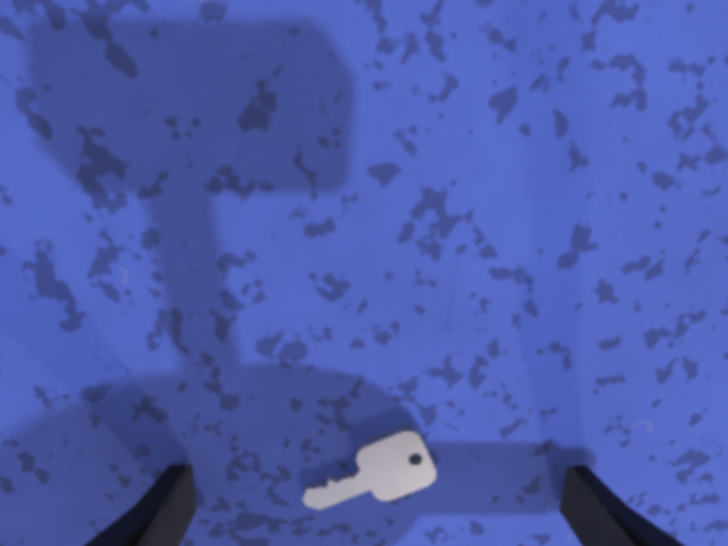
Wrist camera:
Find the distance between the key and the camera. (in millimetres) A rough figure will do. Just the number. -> 132
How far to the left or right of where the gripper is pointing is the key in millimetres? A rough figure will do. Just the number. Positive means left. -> 1
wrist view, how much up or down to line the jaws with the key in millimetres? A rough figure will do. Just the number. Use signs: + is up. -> 8
